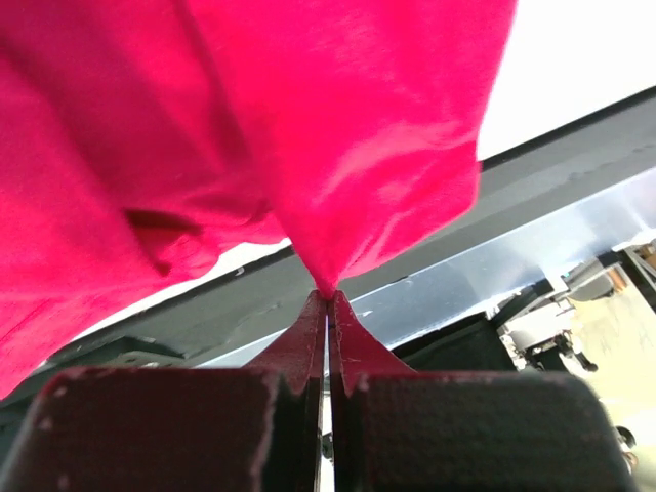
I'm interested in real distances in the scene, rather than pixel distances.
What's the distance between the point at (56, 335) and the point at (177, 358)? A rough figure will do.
0.13 metres

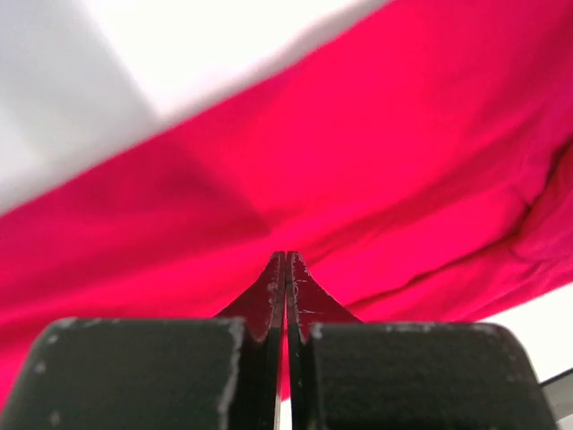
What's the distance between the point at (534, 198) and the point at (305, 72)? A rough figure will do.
0.16 metres

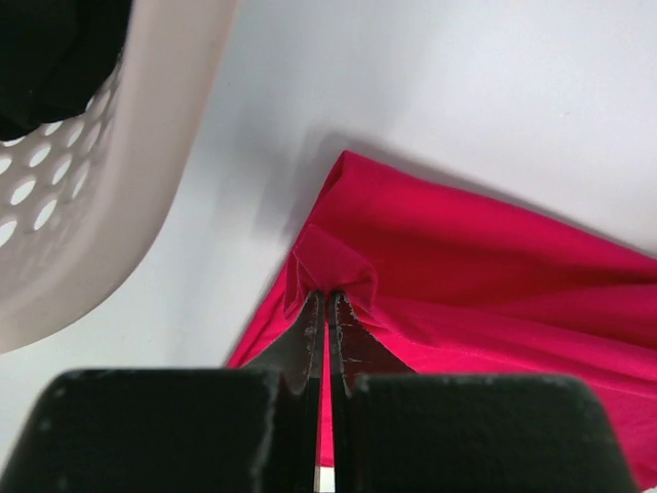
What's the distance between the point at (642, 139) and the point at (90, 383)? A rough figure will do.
0.21 metres

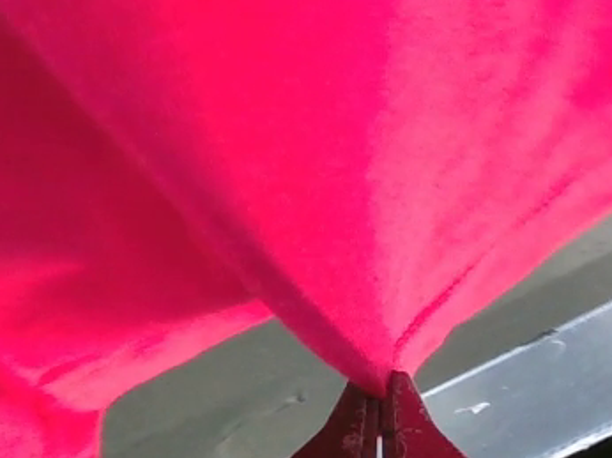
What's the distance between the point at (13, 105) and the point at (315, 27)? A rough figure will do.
0.04 metres

